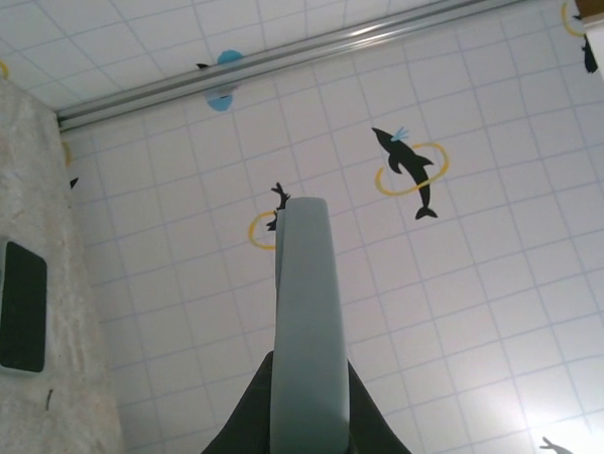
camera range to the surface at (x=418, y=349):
662 millimetres.
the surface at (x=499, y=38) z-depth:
722 millimetres.
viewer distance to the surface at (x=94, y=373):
551 millimetres.
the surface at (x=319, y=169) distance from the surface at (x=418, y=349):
352 millimetres.
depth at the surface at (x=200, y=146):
710 millimetres.
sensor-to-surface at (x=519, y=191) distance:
691 millimetres.
